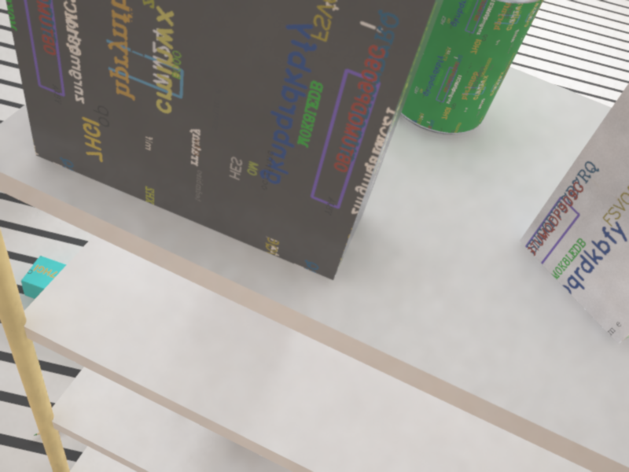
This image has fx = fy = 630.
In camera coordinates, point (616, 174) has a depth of 32.3 cm.
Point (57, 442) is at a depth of 65.7 cm.
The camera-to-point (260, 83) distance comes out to 27.1 cm.
